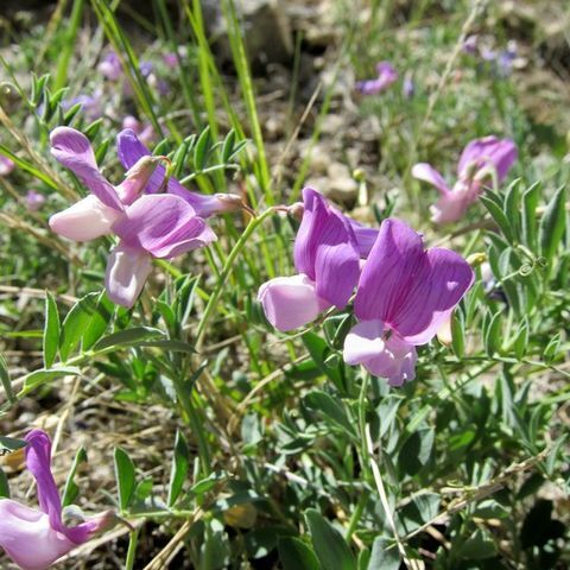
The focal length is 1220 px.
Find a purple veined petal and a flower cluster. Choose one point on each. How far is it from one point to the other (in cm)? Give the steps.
Purple veined petal: at (327, 249), depth ≈ 21.9 cm
Flower cluster: at (377, 283), depth ≈ 21.7 cm
Difference in the image plane ≈ 1.1 cm
Depth difference = 21.9 − 21.7 = 0.2 cm
Straight-line distance = √(difference in the image plane² + depth difference²) = √(1.1² + 0.2²) = 1.1 cm
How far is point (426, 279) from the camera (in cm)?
21.8
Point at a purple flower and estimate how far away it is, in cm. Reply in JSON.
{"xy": [125, 215], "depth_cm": 22.4}
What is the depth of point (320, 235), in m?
0.22
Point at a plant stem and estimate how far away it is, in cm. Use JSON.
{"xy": [227, 273], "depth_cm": 24.7}
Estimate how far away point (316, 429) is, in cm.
27.7
